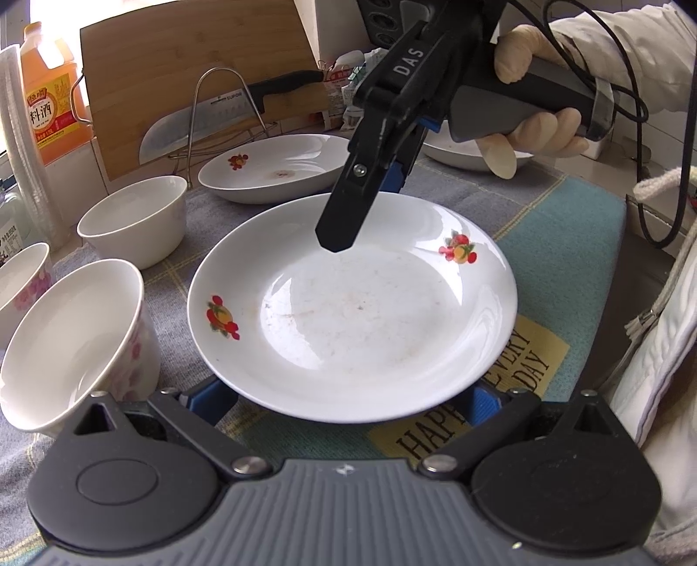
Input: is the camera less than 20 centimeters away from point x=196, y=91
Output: No
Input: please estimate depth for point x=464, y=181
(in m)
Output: I'd say 0.33 meters.
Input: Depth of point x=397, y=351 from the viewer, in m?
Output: It's roughly 0.16 meters from the lens.
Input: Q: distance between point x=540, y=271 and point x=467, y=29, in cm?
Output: It comes to 17 centimeters.
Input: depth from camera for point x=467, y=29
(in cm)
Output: Approximately 11 centimeters.
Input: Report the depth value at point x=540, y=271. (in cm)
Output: Looks like 21 centimeters.
